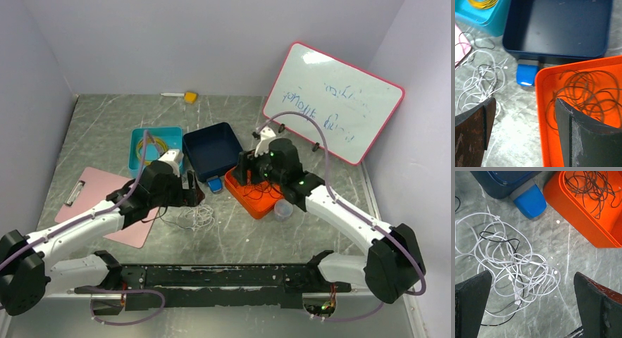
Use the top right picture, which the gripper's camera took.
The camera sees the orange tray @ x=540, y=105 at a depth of 25.9 centimeters.
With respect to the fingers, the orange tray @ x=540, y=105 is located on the right.
